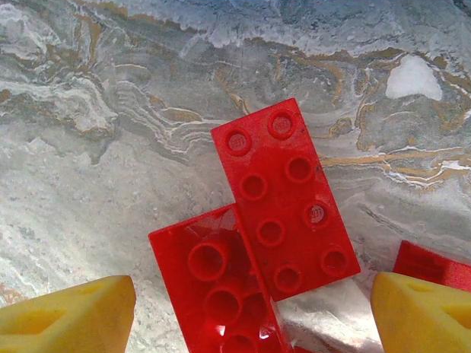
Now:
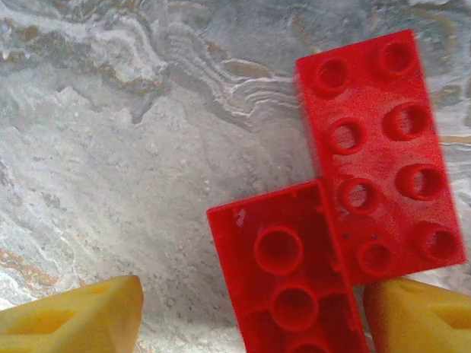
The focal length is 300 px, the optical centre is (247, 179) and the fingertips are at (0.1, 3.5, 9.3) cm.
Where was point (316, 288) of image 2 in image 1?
[239, 290]
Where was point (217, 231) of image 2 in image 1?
[158, 250]
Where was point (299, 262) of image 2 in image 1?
[224, 269]
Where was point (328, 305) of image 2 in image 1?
[252, 303]
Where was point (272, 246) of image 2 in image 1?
[202, 258]
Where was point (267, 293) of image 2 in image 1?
[202, 297]
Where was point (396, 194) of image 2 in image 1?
[296, 226]
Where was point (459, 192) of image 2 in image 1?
[358, 203]
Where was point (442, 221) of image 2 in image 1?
[336, 243]
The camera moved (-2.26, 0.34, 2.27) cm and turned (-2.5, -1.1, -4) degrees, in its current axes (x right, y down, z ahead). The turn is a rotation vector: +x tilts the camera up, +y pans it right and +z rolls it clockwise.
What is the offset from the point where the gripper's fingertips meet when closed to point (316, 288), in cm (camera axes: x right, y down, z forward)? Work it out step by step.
Match in image 1: (239, 290)
Lens distortion: small
Without the rotation = (239, 290) rotated by (2.5, 1.1, 4) degrees = (238, 275)
Disparity in x = 238 − 316 = -78 px
Pixels from centre = 238 − 247 = -9 px
Depth = (focal length × move right − pixels from centre × move ahead) / disparity = (300 × (-2.26) − (-9) × 2.27) / (-78) = (-678 − (-20.43)) / (-78) = -657.57 / (-78) = 8.4 cm
Right of the camera = (x − centre x) × depth / focal length = (316 − 247) × 8.4 / 300 = 1.9 cm
Down from the camera = (y − centre y) × depth / focal length = (288 − 179) × 8.4 / 300 = 3.1 cm
Offset = (right, down, depth) − fingertips = (1.9, 3.1, 8.4) − (0.1, 3.5, 9.3) = (1.8, -0.4, -0.9) cm
Would the fingertips close on that exact spot? yes
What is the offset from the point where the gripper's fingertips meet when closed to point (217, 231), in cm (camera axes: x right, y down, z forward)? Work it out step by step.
Match in image 1: (158, 250)
Lens distortion: small
Without the rotation = (158, 250) rotated by (2.5, 1.1, 4) degrees = (161, 230)
Disparity in x = 161 − 217 = -56 px
Pixels from centre = 161 − 247 = -86 px
Depth = (focal length × move right − pixels from centre × move ahead) / disparity = (300 × (-2.26) − (-86) × 2.27) / (-56) = (-678 − (-195.22)) / (-56) = -482.78 / (-56) = 8.6 cm
Right of the camera = (x − centre x) × depth / focal length = (217 − 247) × 8.6 / 300 = -0.9 cm
Down from the camera = (y − centre y) × depth / focal length = (231 − 179) × 8.6 / 300 = 1.5 cm
Offset = (right, down, depth) − fingertips = (-0.9, 1.5, 8.6) − (0.1, 3.5, 9.3) = (-1.0, -2.0, -0.7) cm
Would the fingertips close on that exact spot? no
